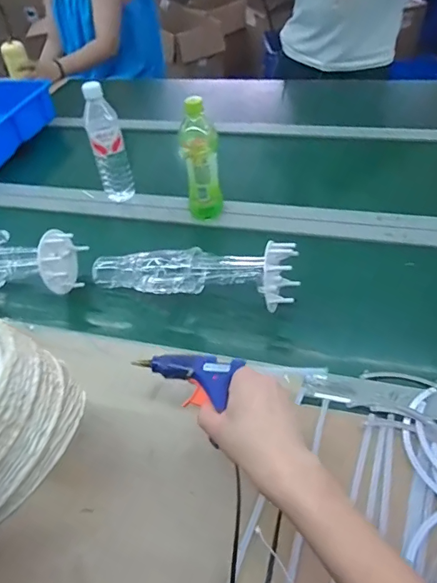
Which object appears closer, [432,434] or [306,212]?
[432,434]

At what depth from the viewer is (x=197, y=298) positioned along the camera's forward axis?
0.79 metres

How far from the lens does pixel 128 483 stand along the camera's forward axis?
0.52 metres

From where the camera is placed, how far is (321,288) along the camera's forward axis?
901 mm

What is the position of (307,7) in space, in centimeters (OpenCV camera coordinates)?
(25.6, -81.7, 131.5)

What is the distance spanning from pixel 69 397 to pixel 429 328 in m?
0.65

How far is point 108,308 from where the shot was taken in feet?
2.55

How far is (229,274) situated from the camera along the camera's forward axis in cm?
68.7

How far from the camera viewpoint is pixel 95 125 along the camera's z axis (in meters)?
0.85

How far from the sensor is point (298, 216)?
2.886 ft

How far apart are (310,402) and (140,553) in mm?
262

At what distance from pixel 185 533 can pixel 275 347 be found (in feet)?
1.24

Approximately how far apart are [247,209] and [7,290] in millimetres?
477

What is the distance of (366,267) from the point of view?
0.87m

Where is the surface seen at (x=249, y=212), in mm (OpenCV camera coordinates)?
(61, -155, 890)

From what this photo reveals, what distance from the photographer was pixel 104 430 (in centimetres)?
55.5

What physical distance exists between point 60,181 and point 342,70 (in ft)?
3.04

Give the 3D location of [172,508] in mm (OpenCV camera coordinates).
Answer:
(-51, 245, 497)

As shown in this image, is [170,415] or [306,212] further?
[306,212]

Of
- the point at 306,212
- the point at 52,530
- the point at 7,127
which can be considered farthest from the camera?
the point at 7,127

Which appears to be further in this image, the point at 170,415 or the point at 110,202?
the point at 110,202

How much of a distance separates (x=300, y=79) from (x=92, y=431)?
1.22 metres

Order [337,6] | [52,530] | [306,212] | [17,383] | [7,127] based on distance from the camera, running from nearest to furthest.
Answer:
1. [17,383]
2. [52,530]
3. [306,212]
4. [7,127]
5. [337,6]
